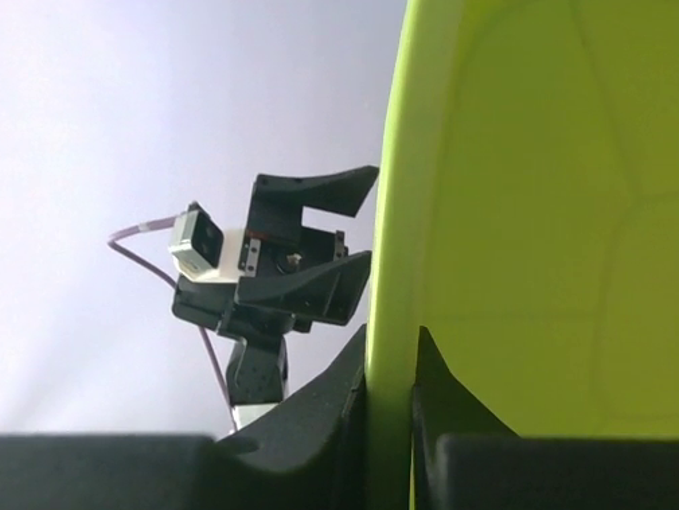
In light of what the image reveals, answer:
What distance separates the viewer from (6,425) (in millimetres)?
1038

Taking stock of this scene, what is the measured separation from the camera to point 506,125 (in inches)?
6.12

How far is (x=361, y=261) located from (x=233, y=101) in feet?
1.735

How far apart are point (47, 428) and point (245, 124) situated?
2.007 ft

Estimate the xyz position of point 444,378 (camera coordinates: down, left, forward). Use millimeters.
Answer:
(22, -18, 99)

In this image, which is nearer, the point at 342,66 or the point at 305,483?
the point at 305,483

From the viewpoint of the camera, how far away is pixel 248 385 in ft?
2.061

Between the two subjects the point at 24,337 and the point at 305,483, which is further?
the point at 24,337

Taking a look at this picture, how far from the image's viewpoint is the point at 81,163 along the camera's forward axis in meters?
0.935

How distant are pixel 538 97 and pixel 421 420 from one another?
0.107 m

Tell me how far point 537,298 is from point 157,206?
2.800 feet

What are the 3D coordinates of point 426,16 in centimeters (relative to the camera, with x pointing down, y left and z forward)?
(-3.7, -1.4, 8.9)

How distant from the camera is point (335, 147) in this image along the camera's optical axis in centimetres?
92.7

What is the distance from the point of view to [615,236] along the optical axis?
16.6 centimetres

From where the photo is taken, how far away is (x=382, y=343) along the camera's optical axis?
0.102 m

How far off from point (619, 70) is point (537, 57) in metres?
0.026

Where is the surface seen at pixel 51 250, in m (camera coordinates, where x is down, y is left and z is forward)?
(-0.006, 0.441, 0.966)

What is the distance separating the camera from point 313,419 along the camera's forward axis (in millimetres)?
85

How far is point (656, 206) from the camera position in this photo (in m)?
0.165

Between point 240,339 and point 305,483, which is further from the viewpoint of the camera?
point 240,339

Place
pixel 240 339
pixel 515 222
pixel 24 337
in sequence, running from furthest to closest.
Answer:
pixel 24 337 > pixel 240 339 > pixel 515 222

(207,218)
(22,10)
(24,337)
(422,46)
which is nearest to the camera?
(422,46)

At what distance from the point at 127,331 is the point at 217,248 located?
52.6cm
